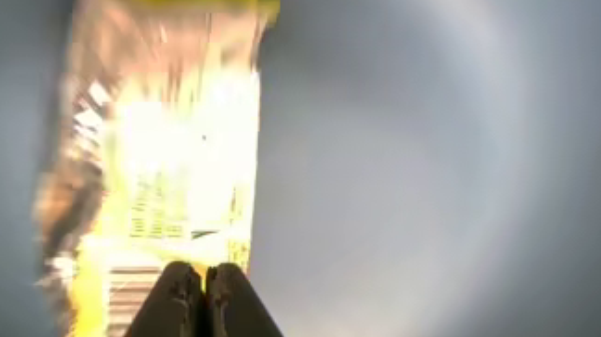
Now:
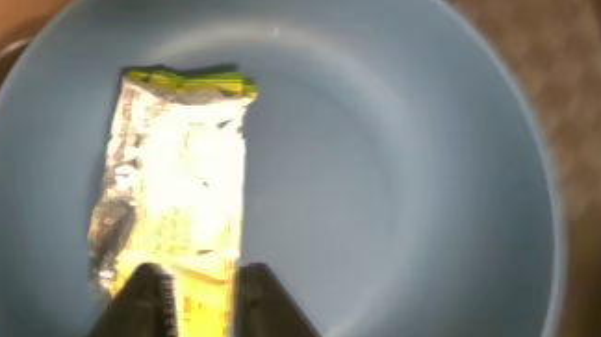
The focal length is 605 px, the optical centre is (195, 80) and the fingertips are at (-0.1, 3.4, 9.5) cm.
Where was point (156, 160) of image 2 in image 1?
[132, 103]
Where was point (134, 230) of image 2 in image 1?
[103, 207]
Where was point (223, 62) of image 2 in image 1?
out of view
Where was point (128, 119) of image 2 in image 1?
[90, 42]
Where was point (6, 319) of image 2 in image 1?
out of view
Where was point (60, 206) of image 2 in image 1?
out of view
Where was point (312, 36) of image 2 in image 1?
out of view
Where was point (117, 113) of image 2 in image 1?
[73, 34]
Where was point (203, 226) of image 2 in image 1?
[201, 199]
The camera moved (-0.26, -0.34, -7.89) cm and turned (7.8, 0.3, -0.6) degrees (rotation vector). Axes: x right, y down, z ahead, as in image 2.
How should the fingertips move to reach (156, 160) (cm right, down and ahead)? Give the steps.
Match in image 1: (132, 103)
Lens distortion: small
Corrected for the turn = (132, 103) rotated by (-7.8, -0.3, 0.6) degrees = (127, 186)
Parallax in x = 127 - 156 = -29 px
Pixels from centre = 127 - 195 = -68 px
Depth = (focal length * move right - pixels from centre * move ahead) / parallax = (605 * (-0.26) - (-68) * (-7.89)) / (-29) = (-157.3 - 536.52) / (-29) = -693.82 / (-29) = 23.9 cm
Right of the camera = (x - centre x) * depth / focal length = (156 - 195) * 23.9 / 605 = -1.5 cm
Down from the camera = (y - centre y) * depth / focal length = (160 - 80) * 23.9 / 605 = 3.2 cm
Offset = (right, down, depth) - fingertips = (-1.5, 3.2, 23.9) - (-0.1, 3.4, 9.5) = (-1.4, -0.2, 14.4) cm
If I closed now, would that point be between the fingertips? no
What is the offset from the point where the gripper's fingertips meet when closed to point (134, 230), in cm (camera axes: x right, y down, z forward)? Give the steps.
Match in image 1: (103, 207)
Lens distortion: small
Corrected for the turn = (103, 207) rotated by (-7.8, -0.3, 0.6) degrees = (94, 295)
Parallax in y = 295 - 230 = 65 px
Pixels from centre = 295 - 80 = 215 px
Depth = (focal length * move down - pixels from centre * move ahead) / parallax = (605 * (-0.34) - 215 * (-7.89)) / 65 = (-205.7 - (-1696.35)) / 65 = 1490.65 / 65 = 22.9 cm
Right of the camera = (x - centre x) * depth / focal length = (134 - 195) * 22.9 / 605 = -2.3 cm
Down from the camera = (y - centre y) * depth / focal length = (230 - 80) * 22.9 / 605 = 5.7 cm
Offset = (right, down, depth) - fingertips = (-2.3, 5.7, 22.9) - (-0.1, 3.4, 9.5) = (-2.2, 2.3, 13.4) cm
If I closed now, would that point be between the fingertips? no
